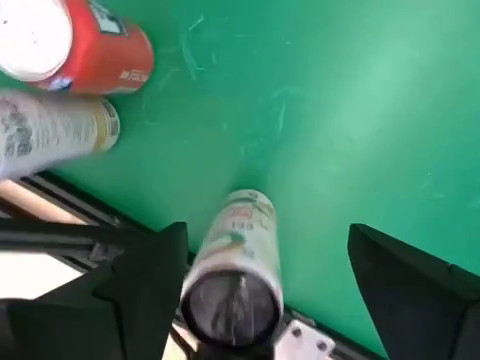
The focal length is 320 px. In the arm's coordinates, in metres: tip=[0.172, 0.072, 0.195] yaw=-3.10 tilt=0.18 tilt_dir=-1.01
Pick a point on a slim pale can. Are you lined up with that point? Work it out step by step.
Slim pale can: pixel (234, 270)
Going straight down, the gripper lands at: (269, 160)
Offset right in the image ≈ -0.018 m
Offset up in the image ≈ -0.038 m
Image right, in the arm's axes = (cos(yaw), sin(yaw)) = (cos(-3.10), sin(-3.10)) = (-0.999, -0.042)
Image up, in the arm's axes = (-sin(yaw), cos(yaw)) = (0.042, -0.999)
Move = offset right × image right + offset up × image up = -0.018 × (-0.999, -0.042) + (-0.038) × (0.042, -0.999) = (0.016, 0.039) m
New position = tip + move = (0.172, 0.072) + (0.016, 0.039) = (0.188, 0.111) m
Length of the move = √(0.016² + 0.039²) = 0.042 m
Lined up (within 0.02 m)? 0.042 ≥ 0.02, so no
